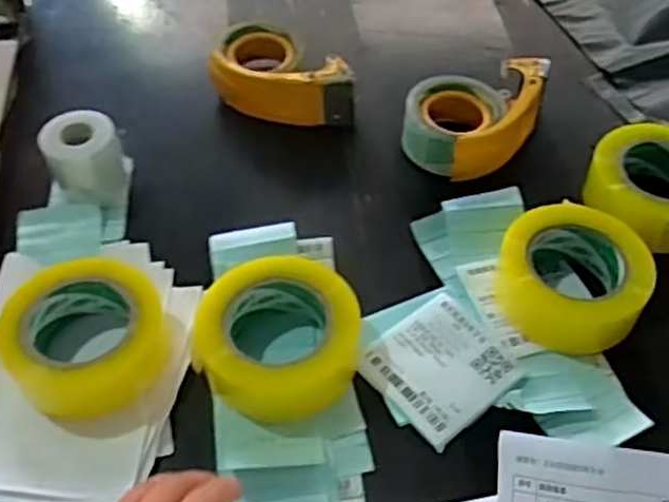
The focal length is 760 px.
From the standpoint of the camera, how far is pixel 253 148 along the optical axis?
32.66 inches

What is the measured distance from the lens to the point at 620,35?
950mm

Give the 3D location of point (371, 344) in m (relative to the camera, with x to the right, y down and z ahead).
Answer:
(0.032, 0.081, 0.654)

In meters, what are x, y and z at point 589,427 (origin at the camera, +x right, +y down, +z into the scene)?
(0.203, 0.140, 0.593)

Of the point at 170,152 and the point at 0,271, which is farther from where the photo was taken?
the point at 170,152

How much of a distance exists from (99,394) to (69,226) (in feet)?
0.68

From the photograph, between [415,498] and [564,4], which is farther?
[564,4]

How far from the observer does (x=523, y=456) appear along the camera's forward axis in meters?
0.37

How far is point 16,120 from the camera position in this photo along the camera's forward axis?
2.881 ft

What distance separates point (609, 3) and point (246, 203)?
0.57m

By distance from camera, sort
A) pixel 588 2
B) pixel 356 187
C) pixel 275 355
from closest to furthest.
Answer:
pixel 275 355 → pixel 356 187 → pixel 588 2

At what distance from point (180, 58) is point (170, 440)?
52.0cm

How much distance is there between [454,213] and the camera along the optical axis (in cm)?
74.1

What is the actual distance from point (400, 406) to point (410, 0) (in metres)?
0.59

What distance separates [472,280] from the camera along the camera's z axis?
700 millimetres

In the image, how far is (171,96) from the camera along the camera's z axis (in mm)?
902

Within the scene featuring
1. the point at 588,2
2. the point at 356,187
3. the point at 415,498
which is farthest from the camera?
the point at 588,2

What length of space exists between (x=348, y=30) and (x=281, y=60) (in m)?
0.15

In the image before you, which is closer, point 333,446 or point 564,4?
point 333,446

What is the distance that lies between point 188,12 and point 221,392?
565mm

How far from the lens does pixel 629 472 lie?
1.132ft

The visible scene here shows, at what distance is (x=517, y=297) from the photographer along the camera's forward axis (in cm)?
66.5

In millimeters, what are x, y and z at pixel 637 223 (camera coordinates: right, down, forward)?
(290, -27, 715)
